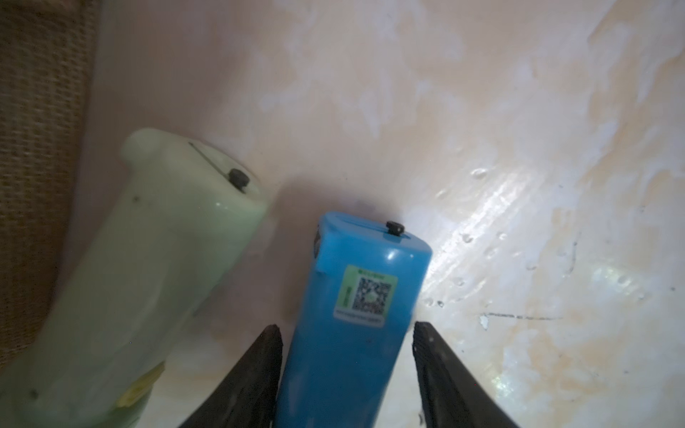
(1) How much should the claw move across and up or down to aim at the green-edged sticker at <367, 289>? Reply in plain English.
Solution: Depth aside, aligning with the green-edged sticker at <367, 289> needs a move of 6 millimeters to the right and 38 millimeters up.
